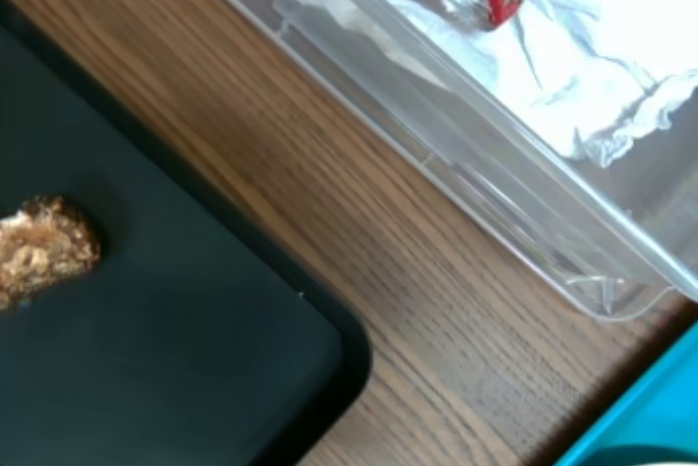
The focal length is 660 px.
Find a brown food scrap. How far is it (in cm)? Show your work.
Pixel: (5, 259)
Endpoints: (2, 220), (35, 292)
Size in pixels = √((35 − 2)² + (292 − 220)²) = 79 px
True size ≈ 3.2 cm
Depth = focal length × true size ÷ size in pixels = 660 × 3.2 ÷ 79 = 26.7 cm
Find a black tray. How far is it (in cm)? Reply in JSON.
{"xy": [93, 420], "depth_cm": 29.6}
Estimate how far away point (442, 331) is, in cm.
30.2
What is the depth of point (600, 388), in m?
0.31
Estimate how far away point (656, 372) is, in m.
0.29
